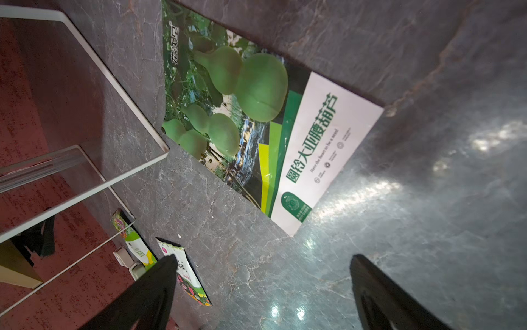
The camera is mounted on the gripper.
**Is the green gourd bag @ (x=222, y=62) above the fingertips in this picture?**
Yes.

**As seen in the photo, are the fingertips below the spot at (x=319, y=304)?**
No.

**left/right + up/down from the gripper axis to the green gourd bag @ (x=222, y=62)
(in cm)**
To line the gripper up with the green gourd bag @ (x=222, y=62) in its own frame, it should move 3.0 cm left and 8.8 cm up.

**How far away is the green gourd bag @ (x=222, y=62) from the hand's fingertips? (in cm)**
The distance from the fingertips to the green gourd bag @ (x=222, y=62) is 13.1 cm.

